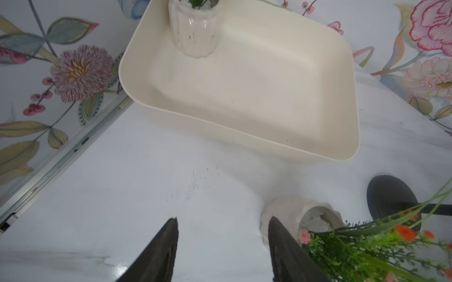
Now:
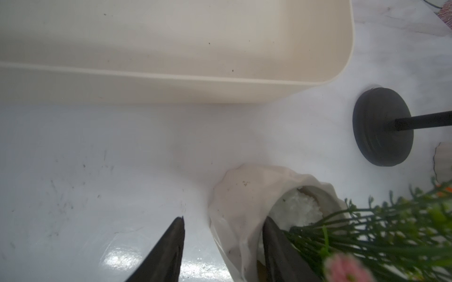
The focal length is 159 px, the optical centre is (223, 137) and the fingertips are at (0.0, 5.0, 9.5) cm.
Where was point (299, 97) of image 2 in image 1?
[328, 166]
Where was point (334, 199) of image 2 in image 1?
[340, 221]
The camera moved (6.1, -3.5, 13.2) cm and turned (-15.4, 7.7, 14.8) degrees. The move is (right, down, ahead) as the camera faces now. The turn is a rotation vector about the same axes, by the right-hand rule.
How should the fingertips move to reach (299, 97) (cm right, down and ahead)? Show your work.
In image 1: (328, 166)
Lens distortion: small
With the camera's turn undone = (328, 166) rotated by (15.4, -7.7, -14.8) degrees = (299, 99)
Shift in y = 99 - 97 = 2 px, too small to triangulate
Depth: about 20.3 cm
Right of the camera: about 9.7 cm
Down from the camera: about -4.8 cm
From the fingertips = (right, down, depth) - fingertips = (9.7, -4.8, 20.3) - (0.0, 5.0, 9.5) = (9.7, -9.8, 10.8) cm
If I closed now, would that point be between the fingertips? no
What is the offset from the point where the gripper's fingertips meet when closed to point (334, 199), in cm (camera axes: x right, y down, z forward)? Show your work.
In image 1: (340, 221)
Lens distortion: small, but non-square pixels can throw off triangulation
Depth: about 10.7 cm
Right of the camera: about 7.5 cm
Down from the camera: about 3.9 cm
From the fingertips = (right, down, depth) - fingertips = (7.5, 3.9, 10.7) - (0.0, 5.0, 9.5) = (7.5, -1.1, 1.2) cm
If I closed now, would that point be between the fingertips? no
